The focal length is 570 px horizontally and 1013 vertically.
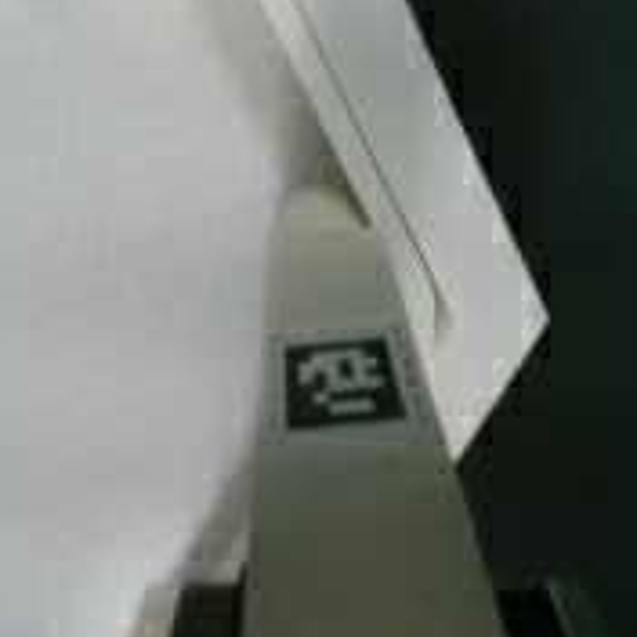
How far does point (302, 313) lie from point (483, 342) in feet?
0.238

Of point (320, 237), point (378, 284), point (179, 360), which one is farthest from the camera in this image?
point (179, 360)

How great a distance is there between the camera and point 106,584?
19.8 centimetres

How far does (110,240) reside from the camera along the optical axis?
0.176 meters

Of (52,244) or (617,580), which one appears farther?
(617,580)

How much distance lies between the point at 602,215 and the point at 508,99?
0.132 feet

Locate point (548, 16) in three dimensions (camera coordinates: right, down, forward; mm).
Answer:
(70, -52, 175)

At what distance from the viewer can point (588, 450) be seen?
0.669 ft

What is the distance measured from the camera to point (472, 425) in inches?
6.63

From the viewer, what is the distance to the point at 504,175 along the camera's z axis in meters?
0.183

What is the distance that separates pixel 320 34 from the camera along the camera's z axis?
0.474 feet

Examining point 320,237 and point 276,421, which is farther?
point 320,237

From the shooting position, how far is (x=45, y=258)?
0.576 ft

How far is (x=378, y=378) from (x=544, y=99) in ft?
0.367

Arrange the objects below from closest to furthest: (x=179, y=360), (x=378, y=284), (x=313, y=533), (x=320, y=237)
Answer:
(x=313, y=533) → (x=378, y=284) → (x=320, y=237) → (x=179, y=360)

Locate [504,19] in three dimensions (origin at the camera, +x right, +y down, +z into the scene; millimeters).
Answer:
(57, -51, 174)

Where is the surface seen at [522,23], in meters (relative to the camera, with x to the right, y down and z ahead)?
(0.063, -0.051, 0.175)

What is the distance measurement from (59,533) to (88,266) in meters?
0.054

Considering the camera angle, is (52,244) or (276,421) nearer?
(276,421)

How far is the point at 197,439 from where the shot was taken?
19.0 centimetres

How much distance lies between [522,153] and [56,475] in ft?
0.533

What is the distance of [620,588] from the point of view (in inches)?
8.49

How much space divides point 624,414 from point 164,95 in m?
0.167
